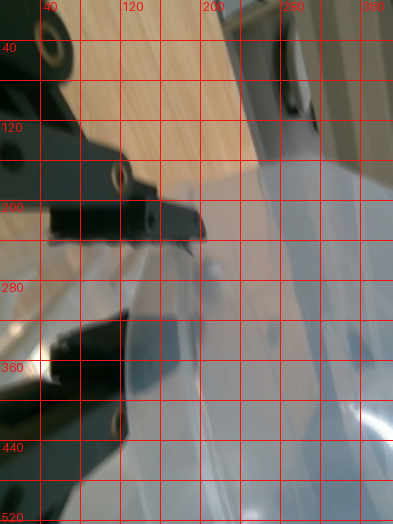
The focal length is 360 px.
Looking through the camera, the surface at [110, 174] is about 6.8 cm away.
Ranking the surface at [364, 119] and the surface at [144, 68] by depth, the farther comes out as the surface at [364, 119].
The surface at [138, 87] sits 32.2 cm from the camera.
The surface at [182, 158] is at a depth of 37.1 cm.
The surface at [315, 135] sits 203.0 cm from the camera.
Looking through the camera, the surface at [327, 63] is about 117.3 cm away.
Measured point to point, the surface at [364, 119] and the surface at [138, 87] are 114.4 cm apart.
